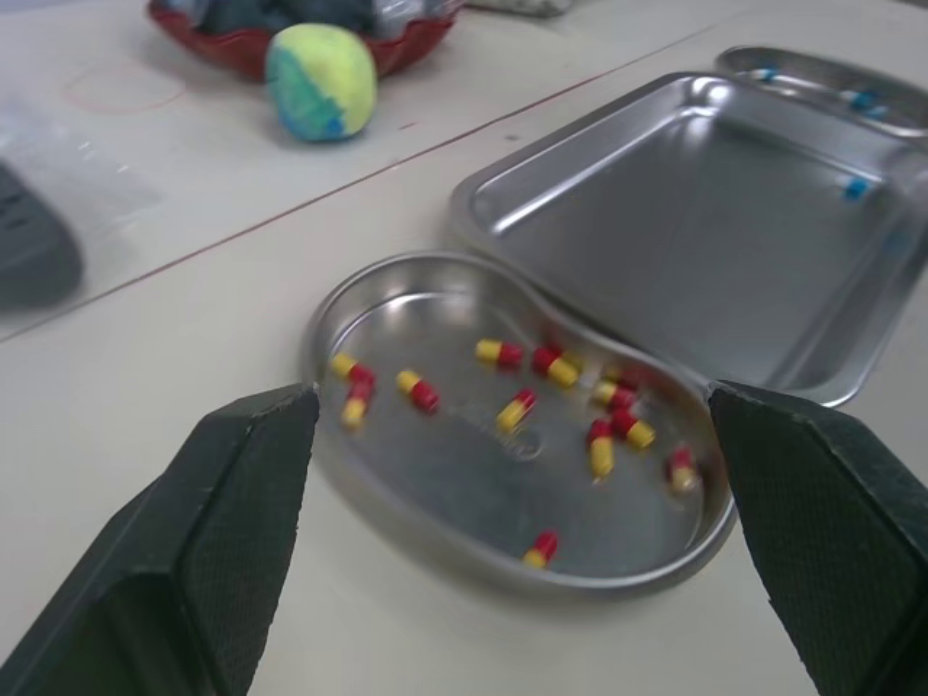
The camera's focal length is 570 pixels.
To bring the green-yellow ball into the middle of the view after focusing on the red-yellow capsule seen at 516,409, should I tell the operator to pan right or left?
left
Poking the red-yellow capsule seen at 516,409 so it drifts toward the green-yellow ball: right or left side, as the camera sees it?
right
